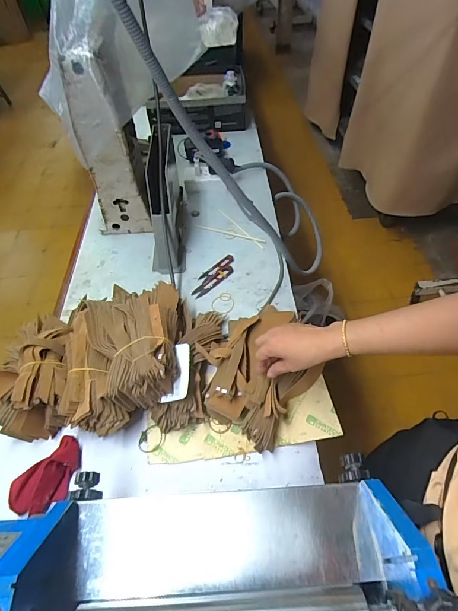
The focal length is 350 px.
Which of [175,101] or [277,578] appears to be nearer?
[277,578]

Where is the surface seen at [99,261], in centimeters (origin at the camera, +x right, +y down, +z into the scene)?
(-31.0, -10.4, 83.9)

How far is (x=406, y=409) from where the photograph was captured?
1.368 metres

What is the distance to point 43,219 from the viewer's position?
2224 mm

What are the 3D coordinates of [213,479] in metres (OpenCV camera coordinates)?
(-0.024, 0.267, 0.538)

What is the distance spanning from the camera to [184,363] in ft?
1.909

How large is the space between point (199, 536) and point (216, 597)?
0.066 m

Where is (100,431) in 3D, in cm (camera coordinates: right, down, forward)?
(-20.5, 20.1, 56.0)

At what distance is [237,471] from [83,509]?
230mm

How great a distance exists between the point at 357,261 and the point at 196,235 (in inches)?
45.16

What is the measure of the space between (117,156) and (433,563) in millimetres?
800

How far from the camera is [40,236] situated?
6.411 ft

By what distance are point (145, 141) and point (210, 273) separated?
0.486 metres

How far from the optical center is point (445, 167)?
5.397 feet

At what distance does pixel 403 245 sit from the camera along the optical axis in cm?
188.4

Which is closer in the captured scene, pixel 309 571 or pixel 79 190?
pixel 309 571

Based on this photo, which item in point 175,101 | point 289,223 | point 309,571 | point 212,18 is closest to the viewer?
point 309,571

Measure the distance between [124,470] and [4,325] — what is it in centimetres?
146.8

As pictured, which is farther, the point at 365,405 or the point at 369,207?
the point at 369,207

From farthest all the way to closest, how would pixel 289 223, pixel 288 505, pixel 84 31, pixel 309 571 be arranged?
pixel 289 223 → pixel 84 31 → pixel 288 505 → pixel 309 571

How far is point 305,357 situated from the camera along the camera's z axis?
1.595 ft

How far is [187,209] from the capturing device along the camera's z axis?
3.163 feet

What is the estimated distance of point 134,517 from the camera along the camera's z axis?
399mm
